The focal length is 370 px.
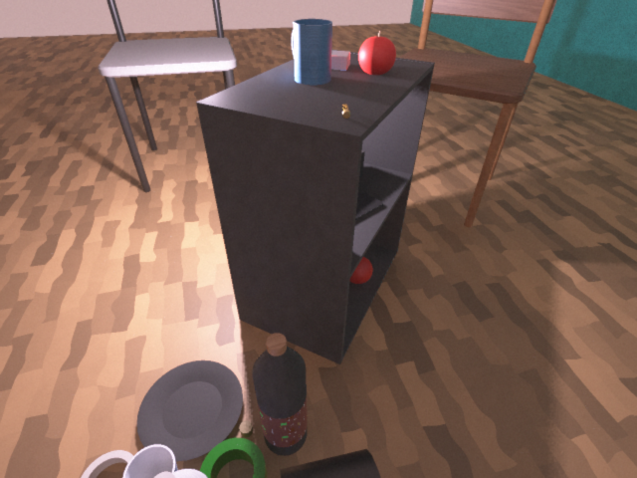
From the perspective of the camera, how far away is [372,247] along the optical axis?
118.2 centimetres

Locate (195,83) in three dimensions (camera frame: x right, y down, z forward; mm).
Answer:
(-853, -1081, 2539)

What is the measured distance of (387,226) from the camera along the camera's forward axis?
1.128m

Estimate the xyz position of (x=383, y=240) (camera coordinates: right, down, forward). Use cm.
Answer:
(20.8, 0.5, 116.6)

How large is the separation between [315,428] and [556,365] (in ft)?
1.947

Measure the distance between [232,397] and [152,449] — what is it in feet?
0.620

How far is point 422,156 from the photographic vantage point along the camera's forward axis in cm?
170.9

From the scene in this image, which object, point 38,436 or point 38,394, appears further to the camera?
point 38,394

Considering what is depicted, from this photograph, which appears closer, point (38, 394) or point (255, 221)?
point (255, 221)

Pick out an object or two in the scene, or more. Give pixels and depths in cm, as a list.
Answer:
- plate (190, 408): 77.8 cm
- bottle (281, 395): 56.7 cm
- mug (313, 51): 65.0 cm

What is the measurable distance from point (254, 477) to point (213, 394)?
0.213m

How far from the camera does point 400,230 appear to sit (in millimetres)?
1114

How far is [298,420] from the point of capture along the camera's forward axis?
643 millimetres

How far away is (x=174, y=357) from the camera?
2.880 ft

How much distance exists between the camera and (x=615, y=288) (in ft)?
3.509

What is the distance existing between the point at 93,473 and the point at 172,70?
1.118 metres

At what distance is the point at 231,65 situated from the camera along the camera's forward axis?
4.074ft

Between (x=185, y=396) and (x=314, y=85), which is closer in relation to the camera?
(x=314, y=85)
